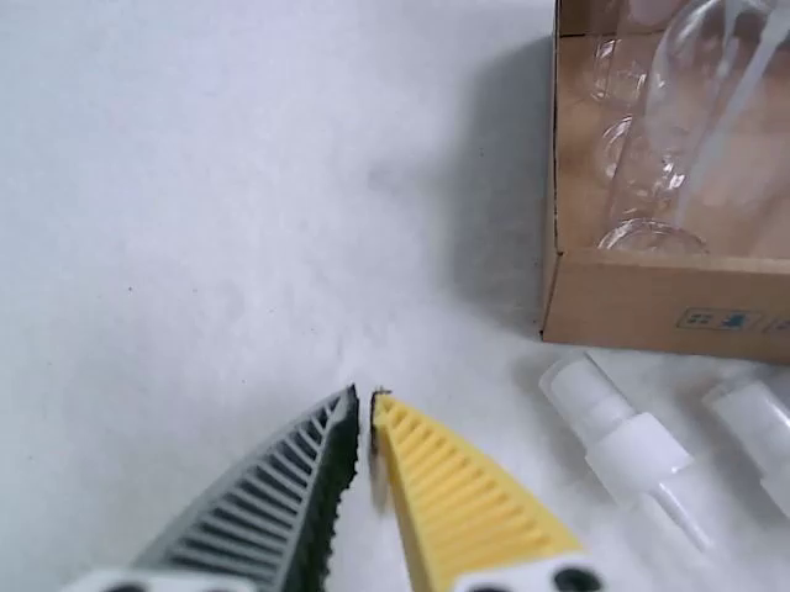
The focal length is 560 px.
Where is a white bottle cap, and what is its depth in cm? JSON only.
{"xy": [580, 391], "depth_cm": 16.4}
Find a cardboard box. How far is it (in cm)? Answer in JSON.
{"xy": [711, 305], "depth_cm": 13.6}
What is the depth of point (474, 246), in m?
0.192
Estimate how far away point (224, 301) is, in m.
0.199
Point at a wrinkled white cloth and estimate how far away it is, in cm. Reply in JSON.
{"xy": [269, 204], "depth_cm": 21.4}
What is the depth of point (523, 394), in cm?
16.8
